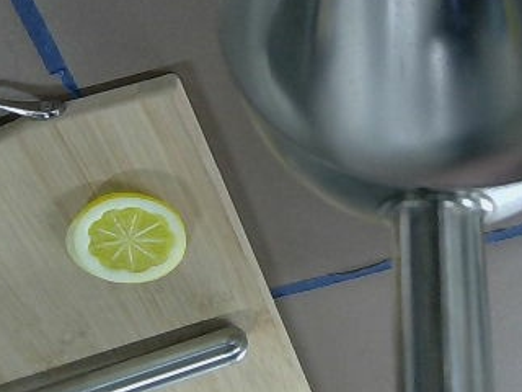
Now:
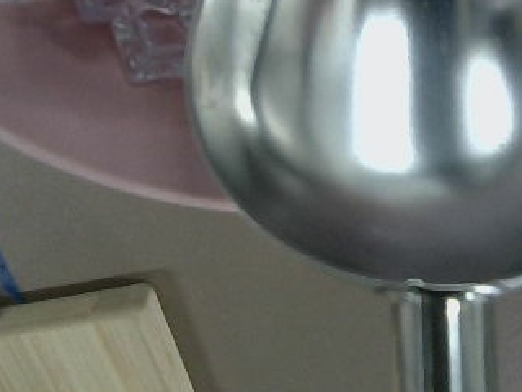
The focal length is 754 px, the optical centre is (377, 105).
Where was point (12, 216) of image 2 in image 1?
[70, 28]
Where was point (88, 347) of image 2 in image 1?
[137, 121]
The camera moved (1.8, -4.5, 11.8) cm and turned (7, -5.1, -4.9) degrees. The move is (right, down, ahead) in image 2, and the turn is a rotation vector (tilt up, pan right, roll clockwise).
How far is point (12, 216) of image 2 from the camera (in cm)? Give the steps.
Same point in image 1: (70, 28)
Lens distortion: small
Without the rotation = (70, 28) rotated by (-7, 5.1, 4.9) degrees = (151, 99)
Shift in x = 151 − 12 = 139 px
Pixels from centre = 151 − 377 = -226 px
Depth = (focal length × move right − pixels from centre × move ahead) / shift = (754 × 1.8 − (-226) × 11.8) / 139 = (1357.2 − (-2666.8)) / 139 = 4024 / 139 = 28.9 cm
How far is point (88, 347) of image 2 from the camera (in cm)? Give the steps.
Same point in image 1: (137, 121)
Lens distortion: small
Without the rotation = (137, 121) rotated by (-7, 5.1, 4.9) degrees = (203, 195)
Shift in y = 195 − 347 = -152 px
Pixels from centre = 195 − 105 = 90 px
Depth = (focal length × move down − pixels from centre × move ahead) / shift = (754 × (-4.5) − 90 × 11.8) / (-152) = (-3393 − 1062) / (-152) = -4455 / (-152) = 29.3 cm
